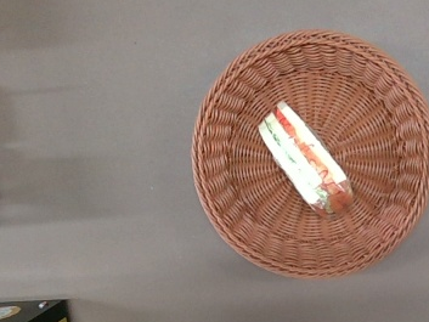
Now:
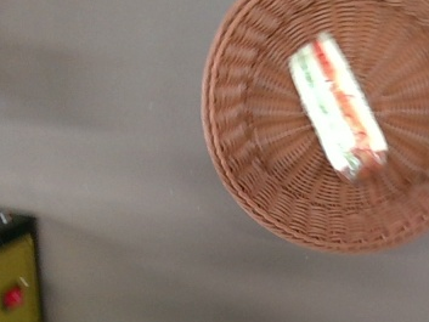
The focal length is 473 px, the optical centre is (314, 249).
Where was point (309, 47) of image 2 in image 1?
[272, 115]
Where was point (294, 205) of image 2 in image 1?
[285, 246]
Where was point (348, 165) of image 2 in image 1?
[319, 198]
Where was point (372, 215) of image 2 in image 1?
[352, 241]
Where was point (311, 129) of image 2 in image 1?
[287, 179]
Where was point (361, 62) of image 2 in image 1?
[316, 119]
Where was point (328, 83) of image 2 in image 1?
[292, 138]
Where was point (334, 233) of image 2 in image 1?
[323, 262]
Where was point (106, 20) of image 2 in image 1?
[106, 127]
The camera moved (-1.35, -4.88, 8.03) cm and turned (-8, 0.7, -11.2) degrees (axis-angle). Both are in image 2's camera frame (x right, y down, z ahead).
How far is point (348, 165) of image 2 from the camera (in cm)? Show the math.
Match in image 1: (319, 198)
Lens distortion: small
Without the rotation = (319, 198) rotated by (8, -0.7, 11.2) degrees = (330, 132)
Disparity in y = 132 - 165 = -33 px
Pixels from centre = 132 - 249 = -117 px
Depth = (focal length * move down - pixels from centre * move ahead) / disparity = (473 * (-4.88) - (-117) * 8.03) / (-33) = (-2308.24 - (-939.51)) / (-33) = -1368.73 / (-33) = 41.5 cm
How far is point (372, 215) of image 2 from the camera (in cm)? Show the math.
Match in image 1: (352, 241)
Lens distortion: small
Without the rotation = (352, 241) rotated by (8, -0.7, 11.2) degrees = (354, 182)
Disparity in y = 182 - 215 = -33 px
Pixels from centre = 182 - 249 = -67 px
Depth = (focal length * move down - pixels from centre * move ahead) / disparity = (473 * (-4.88) - (-67) * 8.03) / (-33) = (-2308.24 - (-538.01)) / (-33) = -1770.23 / (-33) = 53.6 cm
